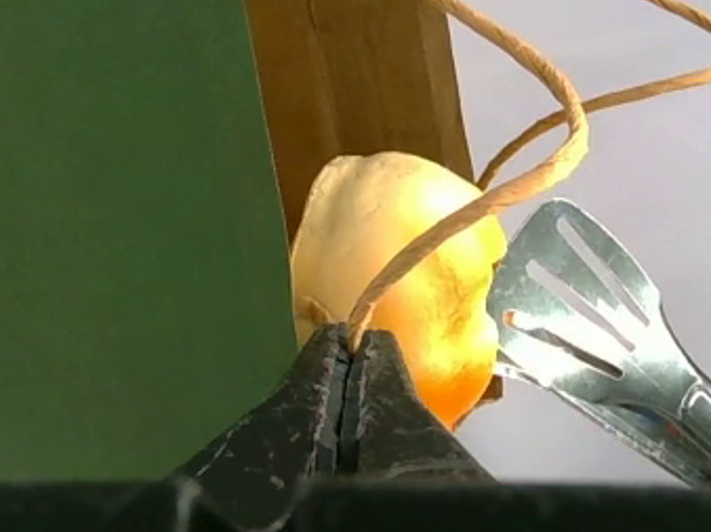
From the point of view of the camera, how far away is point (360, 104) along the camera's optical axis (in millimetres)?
282

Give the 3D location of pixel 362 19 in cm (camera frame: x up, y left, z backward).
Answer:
(8.2, -0.3, -27.4)

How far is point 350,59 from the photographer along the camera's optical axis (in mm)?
279

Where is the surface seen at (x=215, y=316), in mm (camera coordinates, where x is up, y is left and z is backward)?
(-12, 32, -194)

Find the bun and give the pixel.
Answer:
[404, 287]

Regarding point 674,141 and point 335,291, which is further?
point 674,141

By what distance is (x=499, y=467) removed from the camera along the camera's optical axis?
2.896ft

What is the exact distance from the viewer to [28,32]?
203 mm

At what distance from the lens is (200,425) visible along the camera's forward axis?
0.201 meters

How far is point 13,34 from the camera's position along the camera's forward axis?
205 millimetres

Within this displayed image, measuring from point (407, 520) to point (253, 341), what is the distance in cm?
15.9

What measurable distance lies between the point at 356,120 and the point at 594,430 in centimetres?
63.7

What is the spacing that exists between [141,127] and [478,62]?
672mm

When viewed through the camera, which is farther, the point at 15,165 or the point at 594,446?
the point at 594,446

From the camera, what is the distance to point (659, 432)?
25.3cm

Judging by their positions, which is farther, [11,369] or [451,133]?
[451,133]

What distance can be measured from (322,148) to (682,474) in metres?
0.163

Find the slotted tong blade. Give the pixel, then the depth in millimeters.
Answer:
[583,314], 245 millimeters

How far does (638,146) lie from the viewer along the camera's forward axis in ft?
2.516
